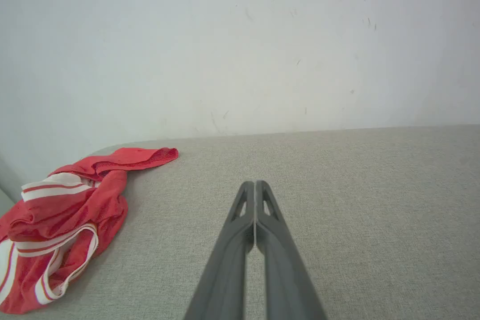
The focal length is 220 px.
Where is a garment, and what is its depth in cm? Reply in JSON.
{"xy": [56, 229], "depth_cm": 23.1}
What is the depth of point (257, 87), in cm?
58.7
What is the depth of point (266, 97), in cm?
60.2
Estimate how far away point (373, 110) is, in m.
0.633
